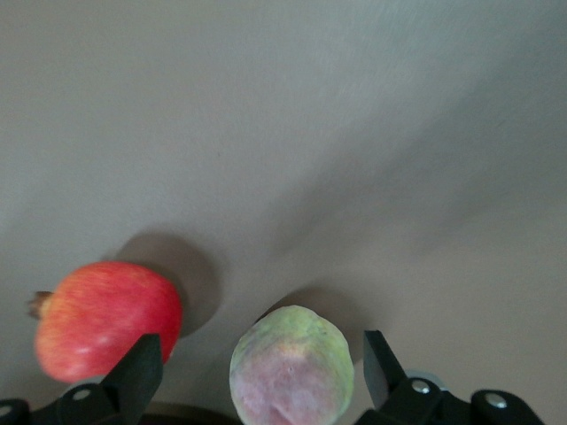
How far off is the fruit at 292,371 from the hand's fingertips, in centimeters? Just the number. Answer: 3
